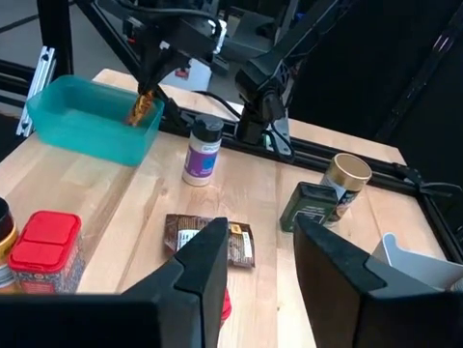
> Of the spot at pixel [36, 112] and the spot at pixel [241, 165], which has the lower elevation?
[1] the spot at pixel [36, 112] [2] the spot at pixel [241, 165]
[2] the spot at pixel [241, 165]
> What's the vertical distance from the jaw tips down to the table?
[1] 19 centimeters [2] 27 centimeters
[2] 27 centimeters
